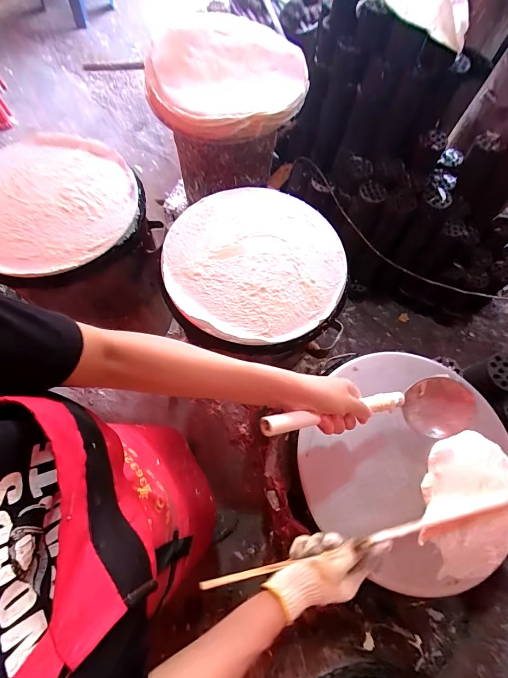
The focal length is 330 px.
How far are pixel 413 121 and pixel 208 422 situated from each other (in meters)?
1.474

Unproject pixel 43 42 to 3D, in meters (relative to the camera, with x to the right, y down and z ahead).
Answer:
(-1.121, -1.570, 1.806)

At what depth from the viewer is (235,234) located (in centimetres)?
72.0

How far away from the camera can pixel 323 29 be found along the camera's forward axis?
1.243 metres

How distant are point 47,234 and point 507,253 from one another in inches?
68.91

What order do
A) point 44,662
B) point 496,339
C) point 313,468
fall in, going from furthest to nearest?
1. point 496,339
2. point 313,468
3. point 44,662

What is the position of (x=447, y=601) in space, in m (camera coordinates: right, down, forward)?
(0.732, 0.997, 1.234)

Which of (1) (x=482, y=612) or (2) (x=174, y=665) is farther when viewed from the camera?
(1) (x=482, y=612)

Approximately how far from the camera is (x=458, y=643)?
3.677 ft

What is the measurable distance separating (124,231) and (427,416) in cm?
66.1

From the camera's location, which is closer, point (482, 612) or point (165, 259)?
point (165, 259)

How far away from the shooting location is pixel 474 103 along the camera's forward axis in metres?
1.410

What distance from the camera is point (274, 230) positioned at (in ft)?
2.394

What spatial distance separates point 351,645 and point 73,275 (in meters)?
0.867

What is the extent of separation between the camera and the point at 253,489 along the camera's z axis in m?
1.293

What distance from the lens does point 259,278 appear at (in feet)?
2.228

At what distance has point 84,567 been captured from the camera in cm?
25.3

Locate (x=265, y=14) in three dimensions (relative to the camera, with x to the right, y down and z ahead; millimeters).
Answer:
(49, -1434, 1527)

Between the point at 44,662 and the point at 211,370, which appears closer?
the point at 44,662

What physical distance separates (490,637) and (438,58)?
74.39 inches

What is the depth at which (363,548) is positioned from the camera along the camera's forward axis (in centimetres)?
43.2

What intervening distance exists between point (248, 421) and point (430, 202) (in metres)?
1.082

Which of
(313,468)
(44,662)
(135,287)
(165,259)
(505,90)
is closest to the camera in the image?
(44,662)
